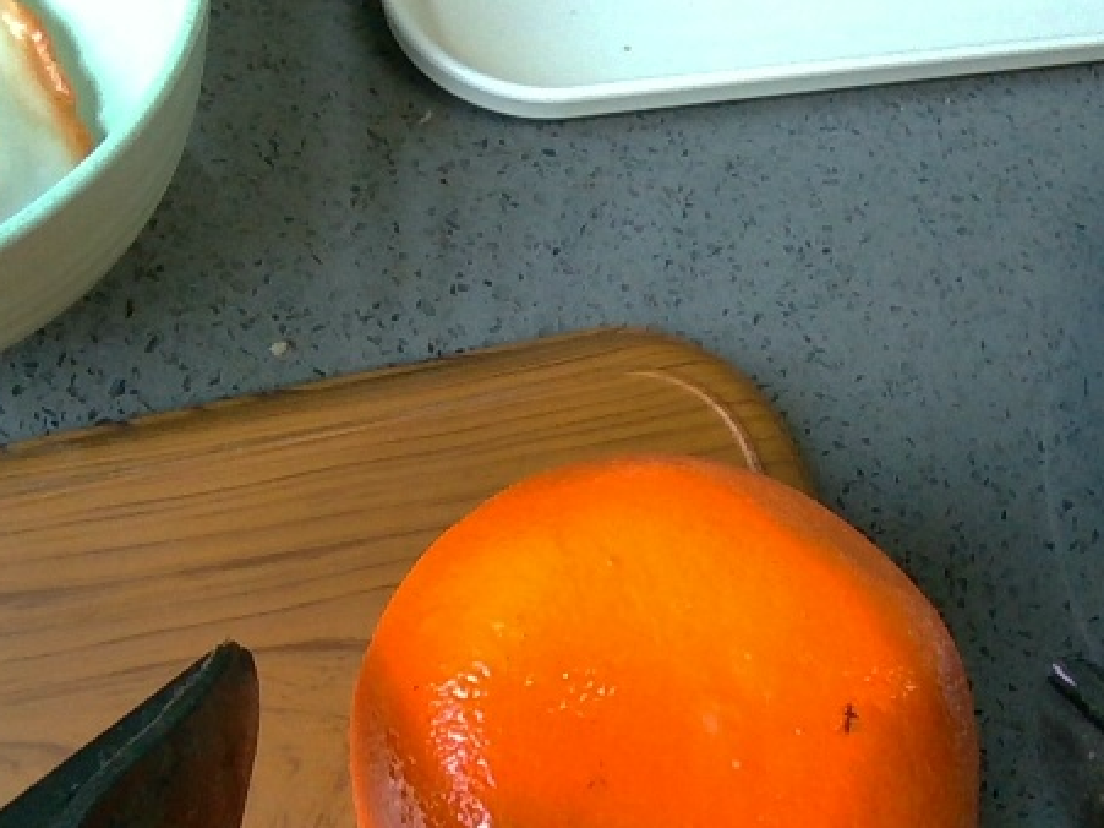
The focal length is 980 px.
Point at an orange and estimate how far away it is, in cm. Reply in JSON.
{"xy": [664, 741], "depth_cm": 9.1}
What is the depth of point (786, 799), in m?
0.090
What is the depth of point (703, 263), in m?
0.206
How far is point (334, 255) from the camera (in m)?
0.190
